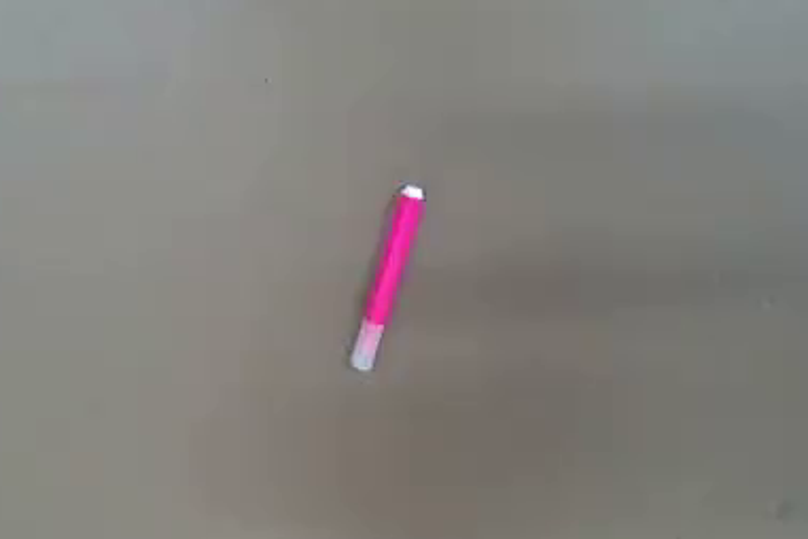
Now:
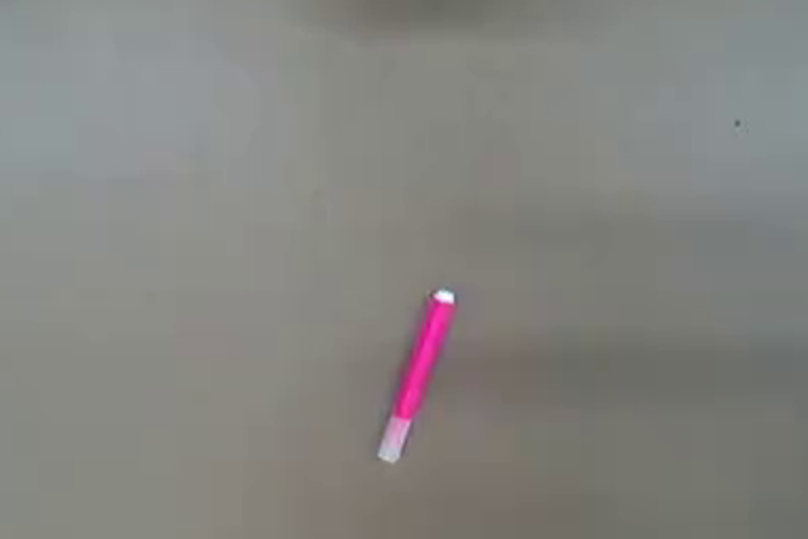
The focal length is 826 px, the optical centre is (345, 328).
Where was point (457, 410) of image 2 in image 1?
[430, 313]
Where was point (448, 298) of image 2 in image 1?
[416, 193]
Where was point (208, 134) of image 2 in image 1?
[146, 25]
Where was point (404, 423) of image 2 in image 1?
[376, 329]
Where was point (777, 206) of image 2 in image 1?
[763, 78]
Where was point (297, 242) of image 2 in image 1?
[251, 141]
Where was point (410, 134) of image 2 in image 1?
[367, 15]
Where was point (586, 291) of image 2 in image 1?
[562, 180]
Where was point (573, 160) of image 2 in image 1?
[545, 36]
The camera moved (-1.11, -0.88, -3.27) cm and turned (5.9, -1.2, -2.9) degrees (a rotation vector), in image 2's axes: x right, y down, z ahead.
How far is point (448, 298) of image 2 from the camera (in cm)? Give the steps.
Same point in image 1: (416, 193)
Lens distortion: small
Corrected for the turn = (416, 193) rotated by (-5.9, 1.2, 2.9) degrees = (437, 283)
Parallax in y = 283 - 298 = -15 px
Pixels from centre = 283 - 328 = -45 px
Depth = (focal length * move down - pixels from centre * move ahead) / parallax = (826 * (-0.88) - (-45) * (-3.27)) / (-15) = (-726.88 - 147.15) / (-15) = -874.03 / (-15) = 58.3 cm
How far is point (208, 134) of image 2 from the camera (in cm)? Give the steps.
Same point in image 1: (146, 25)
Lens distortion: small
Corrected for the turn = (146, 25) rotated by (-5.9, 1.2, 2.9) degrees = (183, 111)
Parallax in x = 183 - 208 = -25 px
Pixels from centre = 183 - 345 = -162 px
Depth = (focal length * move right - pixels from centre * move ahead) / parallax = (826 * (-1.11) - (-162) * (-3.27)) / (-25) = (-916.86 - 529.74) / (-25) = -1446.6 / (-25) = 57.9 cm
